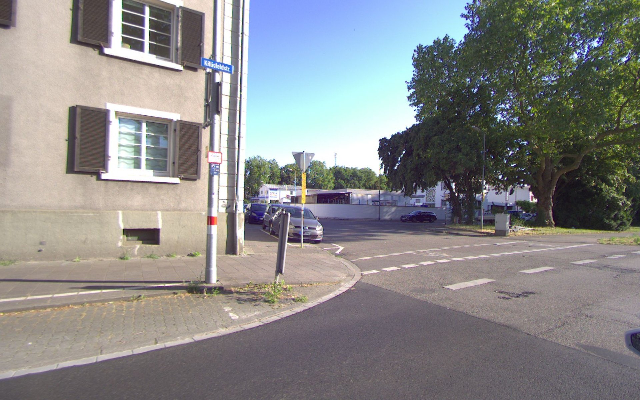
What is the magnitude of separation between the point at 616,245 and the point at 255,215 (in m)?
20.0

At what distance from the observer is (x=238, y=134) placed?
30.4 ft

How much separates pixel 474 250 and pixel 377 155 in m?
21.0

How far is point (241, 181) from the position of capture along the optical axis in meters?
9.42

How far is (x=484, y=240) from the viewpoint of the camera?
14389 mm

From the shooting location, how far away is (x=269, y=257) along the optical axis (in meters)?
8.55

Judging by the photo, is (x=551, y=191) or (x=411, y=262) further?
(x=551, y=191)

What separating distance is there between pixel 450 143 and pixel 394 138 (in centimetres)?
632

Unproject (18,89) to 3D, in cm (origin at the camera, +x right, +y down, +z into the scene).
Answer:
(-638, -227, 690)

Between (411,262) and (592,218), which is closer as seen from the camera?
(411,262)

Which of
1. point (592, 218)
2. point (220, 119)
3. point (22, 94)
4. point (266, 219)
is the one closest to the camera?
point (22, 94)

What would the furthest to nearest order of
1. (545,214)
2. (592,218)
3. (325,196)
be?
(325,196), (592,218), (545,214)

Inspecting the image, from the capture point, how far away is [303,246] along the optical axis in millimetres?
10902

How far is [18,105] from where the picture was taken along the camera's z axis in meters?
6.91

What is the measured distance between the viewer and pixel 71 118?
288 inches

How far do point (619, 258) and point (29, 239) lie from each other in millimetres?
15633

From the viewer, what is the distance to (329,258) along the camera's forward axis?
936 centimetres

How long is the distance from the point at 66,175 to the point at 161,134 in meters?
2.28

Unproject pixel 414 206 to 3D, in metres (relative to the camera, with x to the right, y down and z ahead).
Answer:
(12.12, 0.57, 43.04)

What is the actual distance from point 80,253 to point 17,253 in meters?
1.08

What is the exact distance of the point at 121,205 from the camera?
789 centimetres

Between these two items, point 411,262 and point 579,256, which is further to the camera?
point 579,256

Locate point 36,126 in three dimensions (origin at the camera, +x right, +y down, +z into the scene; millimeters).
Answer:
(-6132, -1564, 7037)
